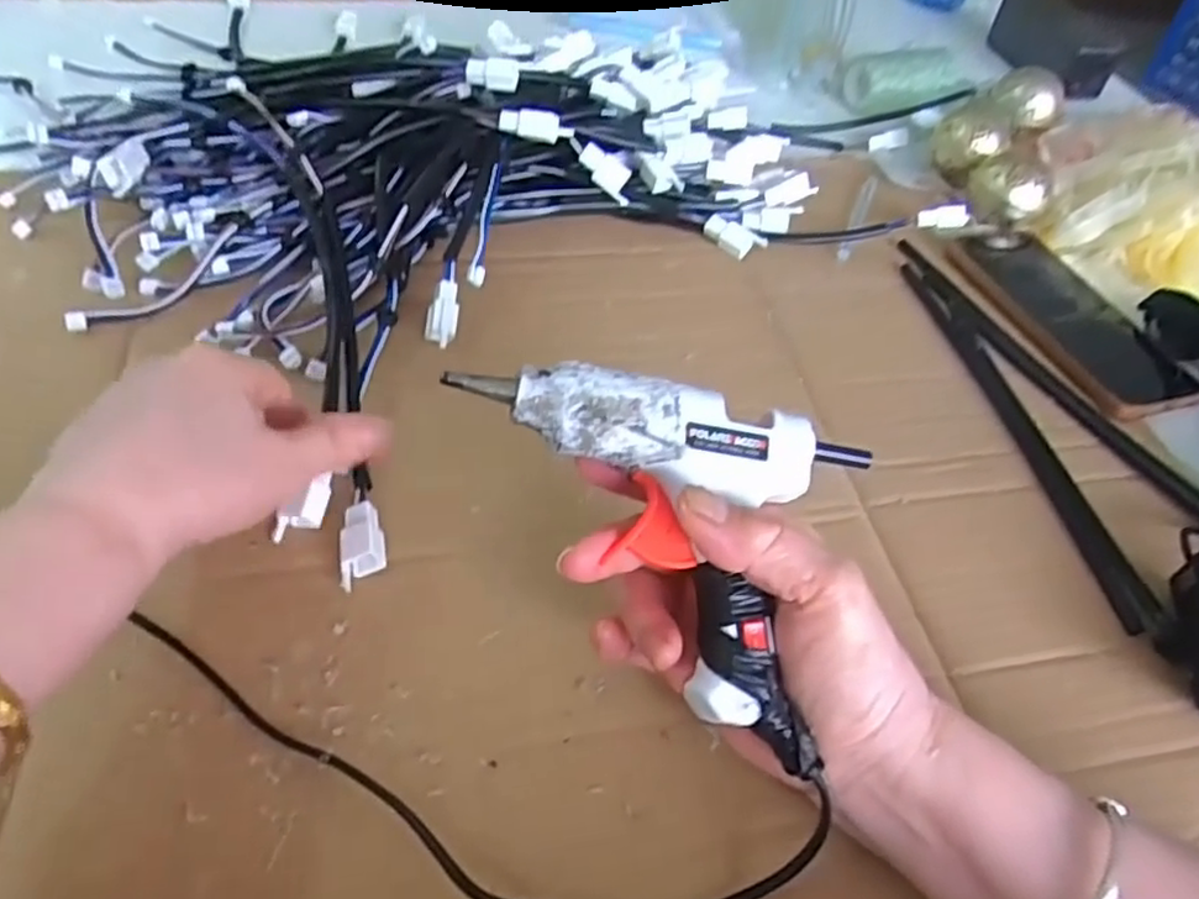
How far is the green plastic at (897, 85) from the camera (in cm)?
71.4
